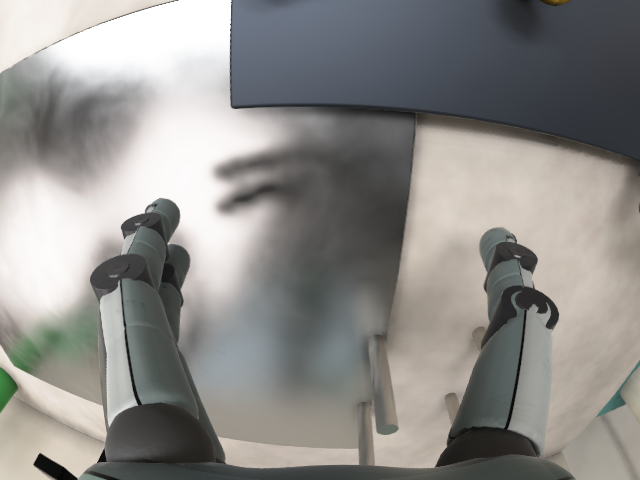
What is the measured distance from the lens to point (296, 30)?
11.4 cm

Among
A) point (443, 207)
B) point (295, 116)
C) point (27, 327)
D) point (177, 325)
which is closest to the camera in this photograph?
point (177, 325)

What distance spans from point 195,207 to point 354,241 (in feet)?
0.299

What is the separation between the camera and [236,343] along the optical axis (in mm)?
207

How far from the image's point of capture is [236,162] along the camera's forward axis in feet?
0.498

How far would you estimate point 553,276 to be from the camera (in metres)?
0.179

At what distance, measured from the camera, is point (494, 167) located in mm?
150

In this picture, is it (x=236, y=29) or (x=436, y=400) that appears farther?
(x=436, y=400)

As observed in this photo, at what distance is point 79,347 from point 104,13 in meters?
0.294

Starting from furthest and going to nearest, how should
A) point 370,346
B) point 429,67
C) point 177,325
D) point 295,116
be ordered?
point 370,346
point 295,116
point 429,67
point 177,325

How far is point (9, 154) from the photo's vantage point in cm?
14.8

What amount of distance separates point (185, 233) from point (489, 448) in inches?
6.90

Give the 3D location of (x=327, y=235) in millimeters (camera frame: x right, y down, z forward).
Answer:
(4, -2, 167)

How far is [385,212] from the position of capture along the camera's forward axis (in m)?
0.160

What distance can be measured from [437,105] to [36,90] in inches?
9.90

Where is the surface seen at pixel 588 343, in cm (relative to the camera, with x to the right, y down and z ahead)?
(26.5, 10.2, 21.1)

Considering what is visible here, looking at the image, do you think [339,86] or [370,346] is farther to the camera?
[370,346]

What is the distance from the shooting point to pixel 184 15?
117 mm

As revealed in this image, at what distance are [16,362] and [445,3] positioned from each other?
628 mm

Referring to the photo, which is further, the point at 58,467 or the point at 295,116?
the point at 58,467

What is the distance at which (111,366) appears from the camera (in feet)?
0.152

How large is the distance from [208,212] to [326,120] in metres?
0.081

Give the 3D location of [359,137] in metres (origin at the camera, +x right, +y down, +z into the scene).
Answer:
(0.019, -0.050, 0.144)
